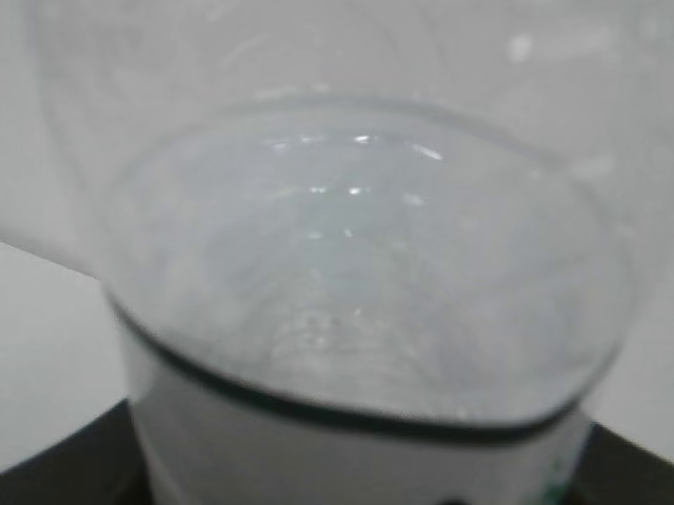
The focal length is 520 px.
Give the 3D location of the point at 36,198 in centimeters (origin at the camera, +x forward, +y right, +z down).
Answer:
(49.1, -28.6, -3.3)

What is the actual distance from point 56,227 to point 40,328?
11.1 cm

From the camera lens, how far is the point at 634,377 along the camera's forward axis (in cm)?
38.6

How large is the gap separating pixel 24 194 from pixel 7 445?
248 millimetres

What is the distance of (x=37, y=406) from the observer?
367mm

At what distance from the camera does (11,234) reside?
0.52 meters

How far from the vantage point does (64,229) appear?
499 millimetres

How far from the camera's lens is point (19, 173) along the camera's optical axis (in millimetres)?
481

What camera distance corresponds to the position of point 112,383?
39.7cm

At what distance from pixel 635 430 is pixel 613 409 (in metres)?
0.02

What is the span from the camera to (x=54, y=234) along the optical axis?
0.51 metres

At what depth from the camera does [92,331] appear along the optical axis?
441 mm

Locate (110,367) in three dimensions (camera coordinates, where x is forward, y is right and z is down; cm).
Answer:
(41.0, -18.1, 10.6)

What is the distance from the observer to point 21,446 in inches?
13.32

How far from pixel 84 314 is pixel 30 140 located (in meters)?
0.16

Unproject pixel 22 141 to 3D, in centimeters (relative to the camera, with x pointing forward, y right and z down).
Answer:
(45.9, -27.9, -8.1)
